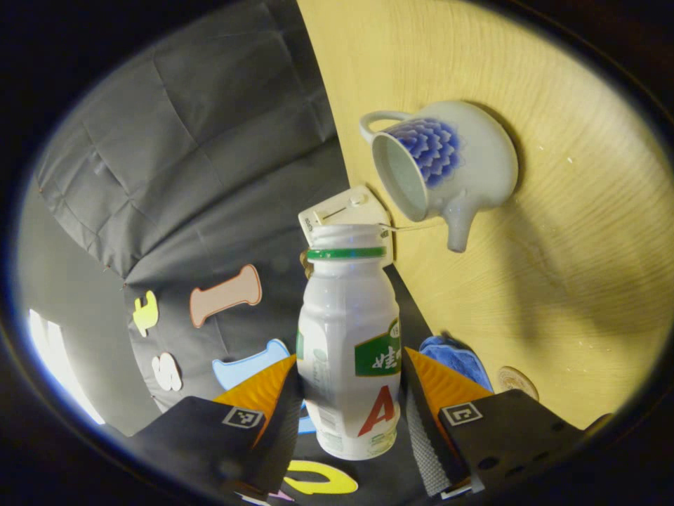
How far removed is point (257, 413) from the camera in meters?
0.062

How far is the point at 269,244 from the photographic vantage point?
71.4 cm

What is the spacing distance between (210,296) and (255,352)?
27.3 cm

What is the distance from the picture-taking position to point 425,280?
0.454 metres

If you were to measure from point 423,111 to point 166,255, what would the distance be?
102.1cm

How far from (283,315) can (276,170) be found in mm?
535

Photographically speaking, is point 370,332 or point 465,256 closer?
point 370,332

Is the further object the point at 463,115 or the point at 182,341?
the point at 182,341

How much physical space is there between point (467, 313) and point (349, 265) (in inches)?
12.44

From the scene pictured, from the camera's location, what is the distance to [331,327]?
93mm

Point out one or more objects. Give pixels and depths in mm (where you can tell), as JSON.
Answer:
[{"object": "green neck ring", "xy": [347, 254]}, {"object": "light wooden worktop", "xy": [572, 281]}, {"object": "round brownish disc", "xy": [516, 381], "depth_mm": 185}, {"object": "short spout", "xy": [459, 224], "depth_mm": 108}]

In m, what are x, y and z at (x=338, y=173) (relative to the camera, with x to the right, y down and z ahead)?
(0.003, -0.318, 0.755)

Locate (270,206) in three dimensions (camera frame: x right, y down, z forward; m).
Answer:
(-0.228, -0.180, 0.738)

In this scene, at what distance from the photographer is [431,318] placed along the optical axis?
1.737ft

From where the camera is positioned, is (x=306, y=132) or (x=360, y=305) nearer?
(x=360, y=305)

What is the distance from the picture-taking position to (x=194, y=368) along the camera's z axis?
1.849 ft

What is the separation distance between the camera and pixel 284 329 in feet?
1.876

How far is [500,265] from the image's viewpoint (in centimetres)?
18.3
